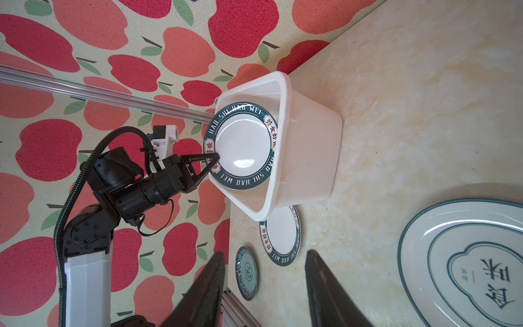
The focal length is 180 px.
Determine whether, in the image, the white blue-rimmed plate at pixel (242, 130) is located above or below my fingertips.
Above
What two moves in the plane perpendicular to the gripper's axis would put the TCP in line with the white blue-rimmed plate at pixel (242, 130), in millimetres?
Left 44 mm and down 46 mm
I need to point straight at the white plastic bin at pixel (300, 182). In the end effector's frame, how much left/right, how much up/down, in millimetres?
Right 66 mm and down 93 mm
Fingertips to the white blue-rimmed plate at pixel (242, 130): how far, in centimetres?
33.1 cm
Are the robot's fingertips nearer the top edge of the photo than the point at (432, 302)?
Yes
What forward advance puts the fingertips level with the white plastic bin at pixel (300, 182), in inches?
8.0 in
